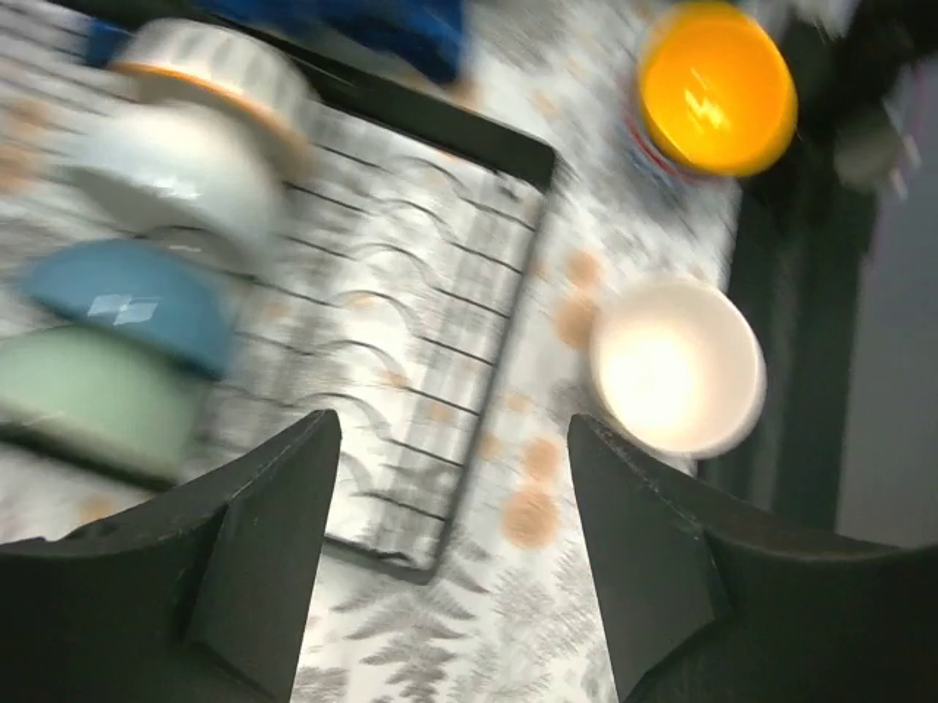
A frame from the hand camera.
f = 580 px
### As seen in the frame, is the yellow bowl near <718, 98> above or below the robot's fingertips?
Above

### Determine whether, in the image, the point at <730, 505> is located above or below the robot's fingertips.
Below

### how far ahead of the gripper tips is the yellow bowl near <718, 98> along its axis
32.2 cm

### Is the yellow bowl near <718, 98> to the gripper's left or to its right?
Right

